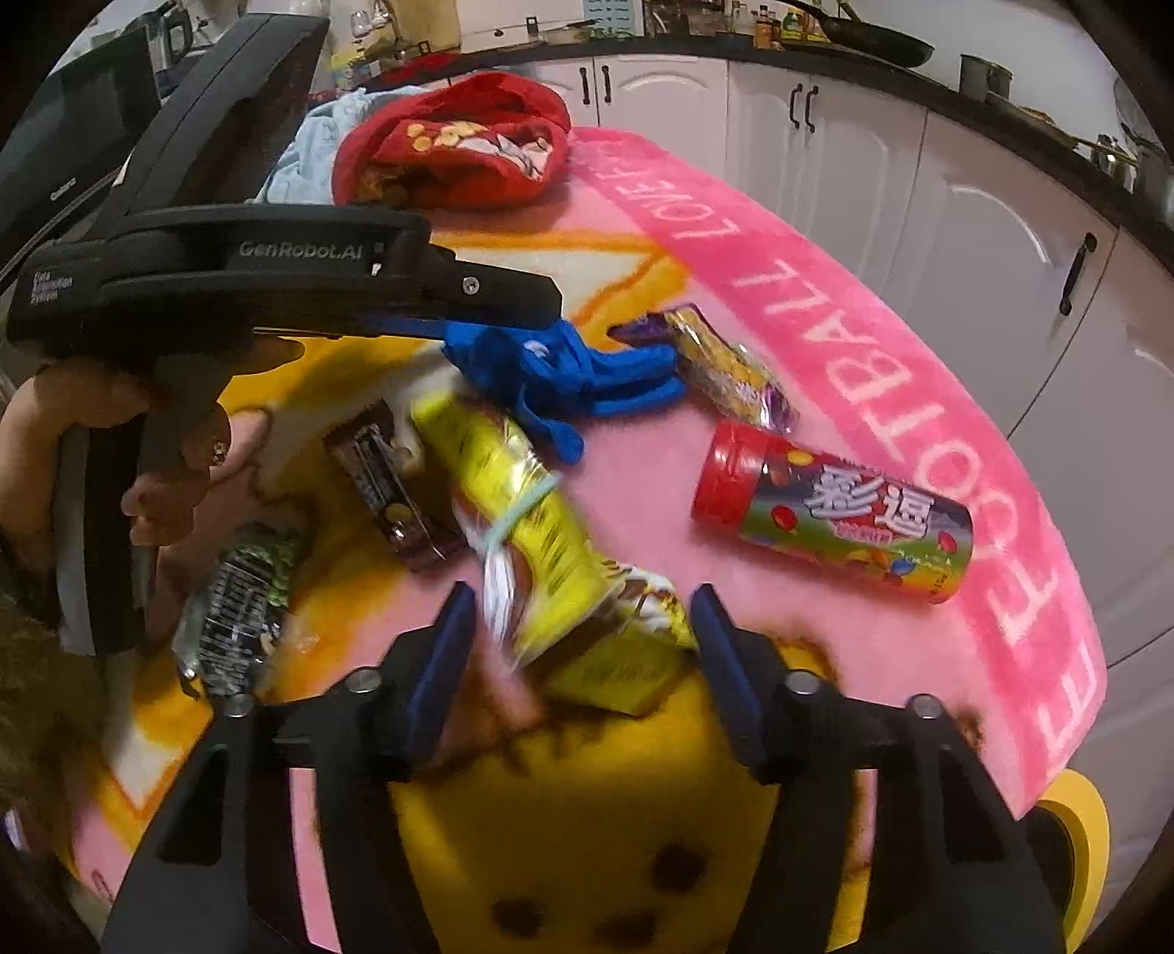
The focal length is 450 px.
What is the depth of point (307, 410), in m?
0.19
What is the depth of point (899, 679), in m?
0.10
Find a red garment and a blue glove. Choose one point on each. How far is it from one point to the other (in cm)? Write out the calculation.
Red garment: pixel (475, 144), depth ≈ 23.4 cm
Blue glove: pixel (544, 379), depth ≈ 14.6 cm
Offset in the image plane ≈ 20.2 cm
Depth offset = 23.4 − 14.6 = 8.8 cm
Total distance = √(offset in the image plane² + depth offset²) = √(20.2² + 8.8²) = 22.0 cm
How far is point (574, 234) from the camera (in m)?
0.27
